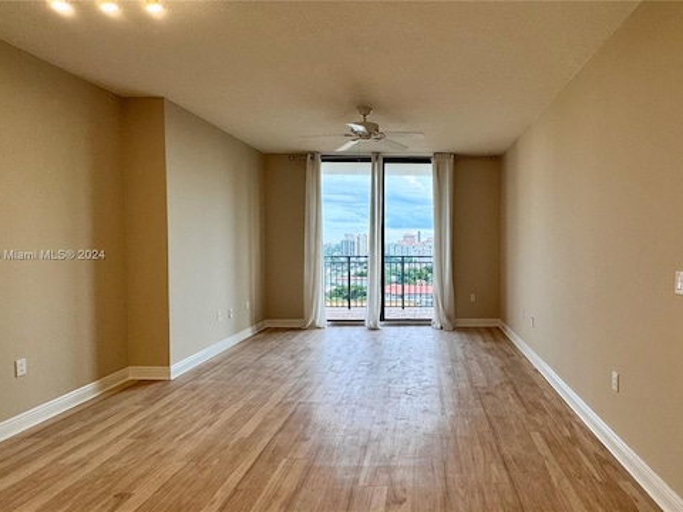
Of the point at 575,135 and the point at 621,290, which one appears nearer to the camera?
the point at 621,290

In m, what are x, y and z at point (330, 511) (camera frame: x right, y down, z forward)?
(-0.04, 1.17, 2.00)

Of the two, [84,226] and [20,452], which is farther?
[84,226]

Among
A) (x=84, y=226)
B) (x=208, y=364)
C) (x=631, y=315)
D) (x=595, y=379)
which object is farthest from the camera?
(x=208, y=364)

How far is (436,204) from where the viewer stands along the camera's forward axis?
6408 mm

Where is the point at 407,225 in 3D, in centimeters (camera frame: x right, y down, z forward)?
(106, -48, 682)

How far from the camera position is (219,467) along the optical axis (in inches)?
97.5

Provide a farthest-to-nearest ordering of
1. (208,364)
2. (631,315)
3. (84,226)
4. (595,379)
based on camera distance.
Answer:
(208,364)
(84,226)
(595,379)
(631,315)

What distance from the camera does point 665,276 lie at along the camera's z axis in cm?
191

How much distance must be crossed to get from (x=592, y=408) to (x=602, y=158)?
1.63 metres

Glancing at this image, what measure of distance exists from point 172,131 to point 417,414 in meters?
3.30

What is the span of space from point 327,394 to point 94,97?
3.13 metres

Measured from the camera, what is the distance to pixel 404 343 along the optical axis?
5458mm

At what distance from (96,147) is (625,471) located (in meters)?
4.42

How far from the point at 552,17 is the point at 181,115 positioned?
335cm

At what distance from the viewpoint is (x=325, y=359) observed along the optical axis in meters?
4.81

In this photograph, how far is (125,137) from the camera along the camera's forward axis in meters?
4.13

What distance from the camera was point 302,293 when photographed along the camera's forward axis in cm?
676

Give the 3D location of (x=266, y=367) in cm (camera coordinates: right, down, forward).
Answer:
(-74, 113, 452)

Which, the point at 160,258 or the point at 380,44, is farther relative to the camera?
the point at 160,258

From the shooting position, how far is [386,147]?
5.85 meters

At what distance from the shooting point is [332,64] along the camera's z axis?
3.19 meters

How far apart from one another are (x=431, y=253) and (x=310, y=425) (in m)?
4.17
